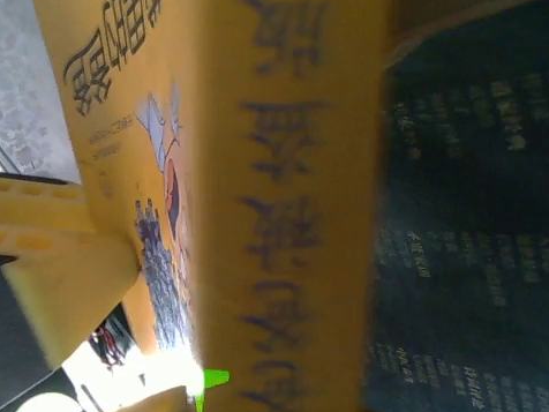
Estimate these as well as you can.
Distance between the dark blue book at <491, 242> and the yellow book at <290, 242> please
Use cm.
4.9 centimeters

Which is closer to where the photo was taken from, the dark blue book at <491, 242> or the yellow book at <290, 242>?
the yellow book

Compute the depth of point <431, 368> in camera coordinates. Use cm.
10.4 centimeters

Camera-wise, point <516, 36> or point <122, 199>, which is closer?
point <516, 36>

